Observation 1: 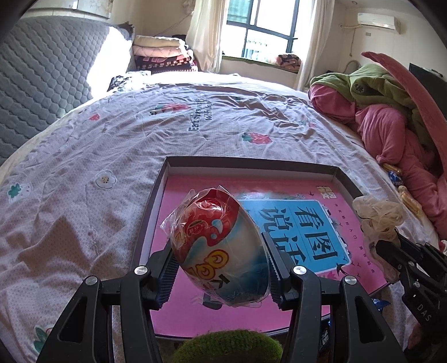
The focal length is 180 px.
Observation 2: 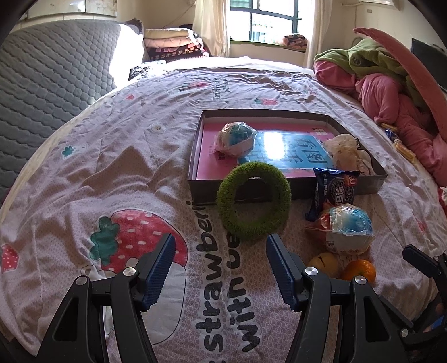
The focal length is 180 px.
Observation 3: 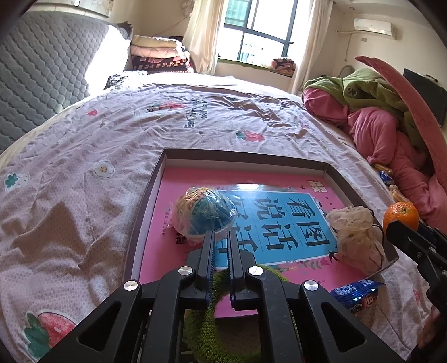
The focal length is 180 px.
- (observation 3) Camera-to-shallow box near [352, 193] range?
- Roughly 9.5 in
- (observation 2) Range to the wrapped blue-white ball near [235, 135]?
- Roughly 9.1 in
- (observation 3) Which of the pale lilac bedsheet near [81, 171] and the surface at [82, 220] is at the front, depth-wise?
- The surface at [82, 220]
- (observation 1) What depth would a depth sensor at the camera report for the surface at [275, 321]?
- Roughly 4.4 in
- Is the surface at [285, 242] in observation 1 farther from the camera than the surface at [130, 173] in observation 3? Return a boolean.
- False
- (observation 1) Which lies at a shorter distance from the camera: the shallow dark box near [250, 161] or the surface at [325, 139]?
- The shallow dark box near [250, 161]
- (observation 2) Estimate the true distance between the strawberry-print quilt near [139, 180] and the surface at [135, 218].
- Roughly 3.6 in
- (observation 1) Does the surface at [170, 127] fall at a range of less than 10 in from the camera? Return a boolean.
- False
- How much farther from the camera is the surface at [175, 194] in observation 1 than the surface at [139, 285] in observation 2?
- 6.4 in
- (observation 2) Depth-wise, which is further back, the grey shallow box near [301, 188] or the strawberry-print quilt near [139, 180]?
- The strawberry-print quilt
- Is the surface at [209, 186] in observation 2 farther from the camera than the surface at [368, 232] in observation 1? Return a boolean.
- True
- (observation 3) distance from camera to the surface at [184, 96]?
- Roughly 23.6 in
